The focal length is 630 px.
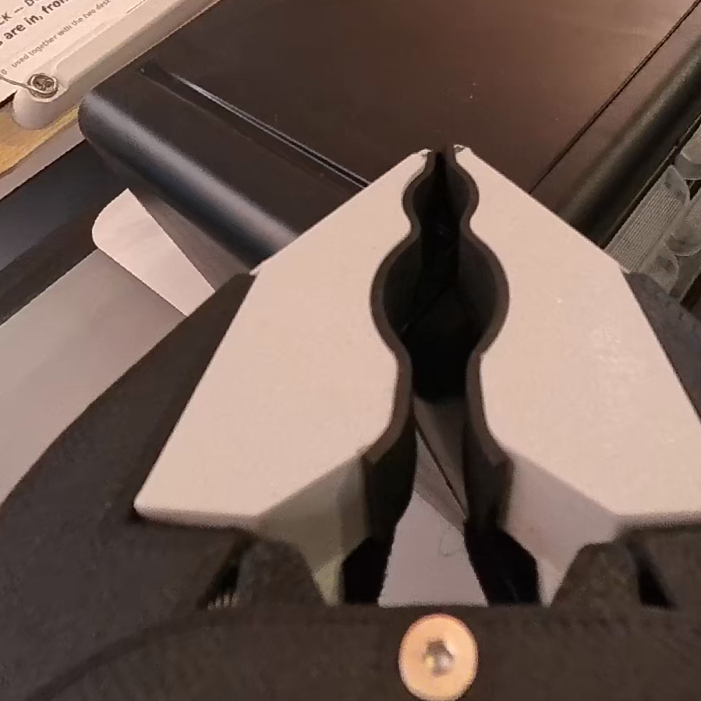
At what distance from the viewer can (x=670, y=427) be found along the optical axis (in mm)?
71

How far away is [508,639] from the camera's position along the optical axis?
5.5 cm

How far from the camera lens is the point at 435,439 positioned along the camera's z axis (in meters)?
0.160

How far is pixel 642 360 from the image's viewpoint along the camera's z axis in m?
0.078

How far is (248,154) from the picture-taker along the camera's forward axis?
16.4 cm

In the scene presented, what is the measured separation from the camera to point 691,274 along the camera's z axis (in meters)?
0.265

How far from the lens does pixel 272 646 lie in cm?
5.7

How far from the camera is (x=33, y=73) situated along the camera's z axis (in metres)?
0.278

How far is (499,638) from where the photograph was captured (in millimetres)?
55
